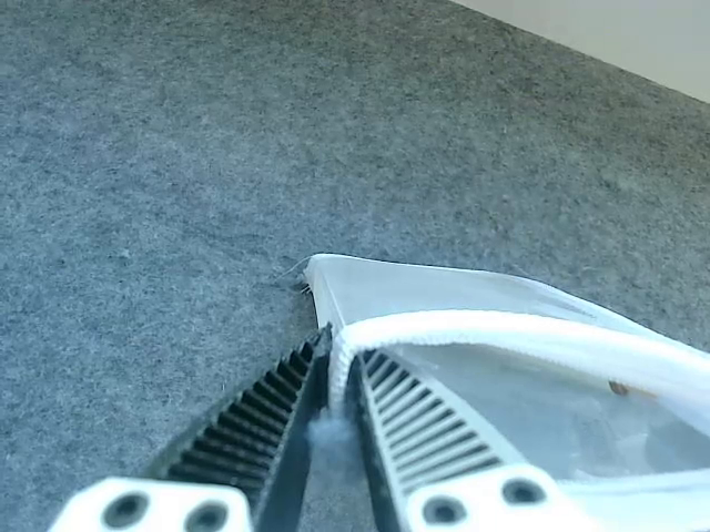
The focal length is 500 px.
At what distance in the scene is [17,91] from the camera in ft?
1.068

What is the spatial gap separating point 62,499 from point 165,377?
70 mm

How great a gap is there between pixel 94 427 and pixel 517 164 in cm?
30.7

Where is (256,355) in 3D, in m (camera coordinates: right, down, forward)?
(-0.054, 0.050, 0.278)

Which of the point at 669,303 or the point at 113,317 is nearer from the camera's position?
the point at 113,317

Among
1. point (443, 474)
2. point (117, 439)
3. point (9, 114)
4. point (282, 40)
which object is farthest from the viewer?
point (282, 40)

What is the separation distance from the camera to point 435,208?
0.332 meters

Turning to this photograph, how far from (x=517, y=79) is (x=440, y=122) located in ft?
0.268

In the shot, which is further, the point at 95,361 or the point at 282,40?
the point at 282,40

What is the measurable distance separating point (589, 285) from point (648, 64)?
0.226 m

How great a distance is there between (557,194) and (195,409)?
0.890ft

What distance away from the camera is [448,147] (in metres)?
0.355

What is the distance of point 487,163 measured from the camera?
353 millimetres

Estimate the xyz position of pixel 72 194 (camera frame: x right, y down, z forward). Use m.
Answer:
(-0.169, -0.042, 0.301)

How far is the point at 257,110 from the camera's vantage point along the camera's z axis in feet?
1.136

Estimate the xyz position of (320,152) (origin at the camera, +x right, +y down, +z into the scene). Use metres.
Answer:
(-0.024, -0.076, 0.339)

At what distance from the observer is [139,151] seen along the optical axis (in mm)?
320

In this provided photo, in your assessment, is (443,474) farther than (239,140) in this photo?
No

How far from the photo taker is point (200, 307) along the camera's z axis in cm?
28.4

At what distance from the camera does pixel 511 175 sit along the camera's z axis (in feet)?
1.155

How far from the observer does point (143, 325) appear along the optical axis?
0.903ft

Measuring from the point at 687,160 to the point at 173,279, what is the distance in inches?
15.02

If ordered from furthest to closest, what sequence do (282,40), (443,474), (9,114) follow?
(282,40)
(9,114)
(443,474)
